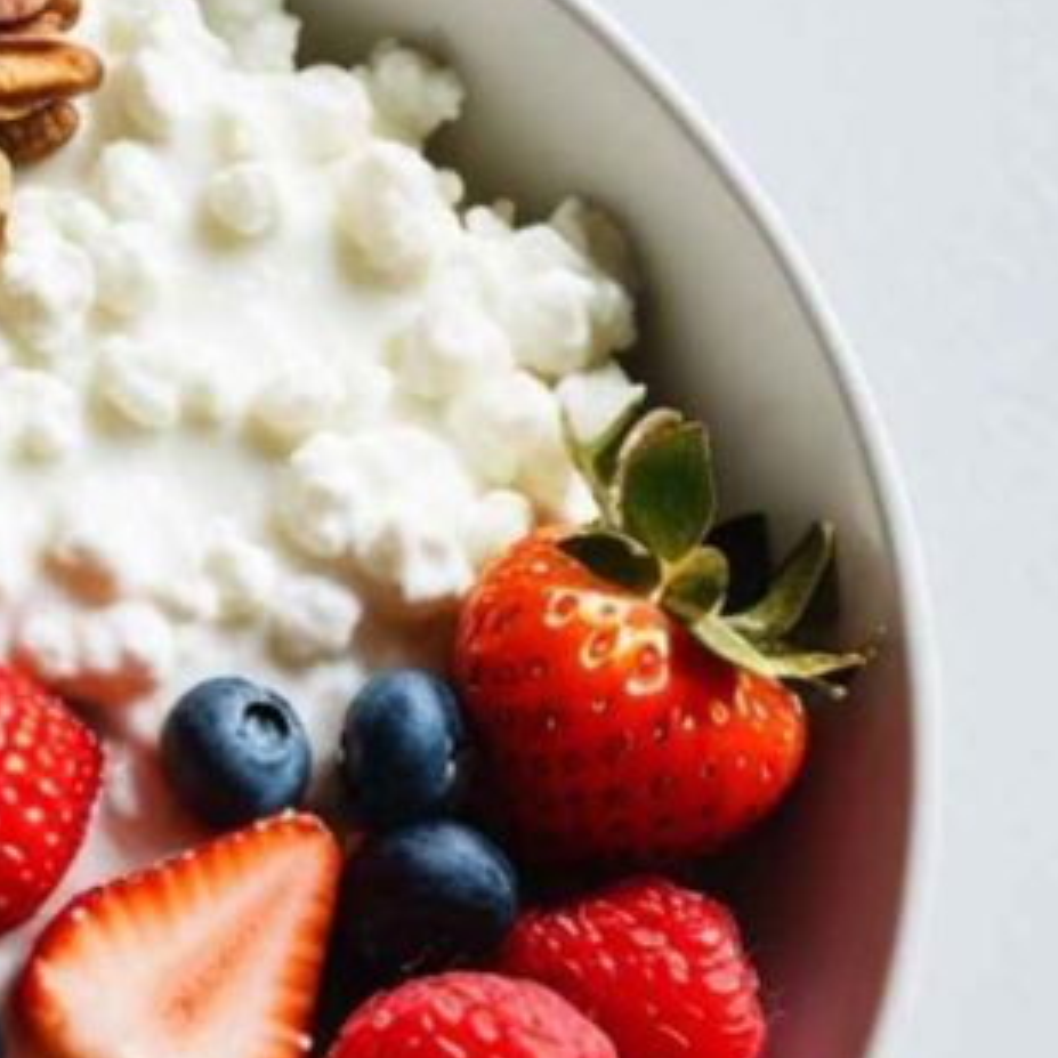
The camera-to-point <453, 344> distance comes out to 16.7 inches.
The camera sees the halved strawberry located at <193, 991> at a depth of 15.9 inches.
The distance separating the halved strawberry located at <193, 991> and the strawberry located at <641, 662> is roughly 1.7 inches.
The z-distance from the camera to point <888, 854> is 16.1 inches.
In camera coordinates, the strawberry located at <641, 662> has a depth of 15.9 inches.
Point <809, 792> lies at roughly 16.6 inches from the camera.
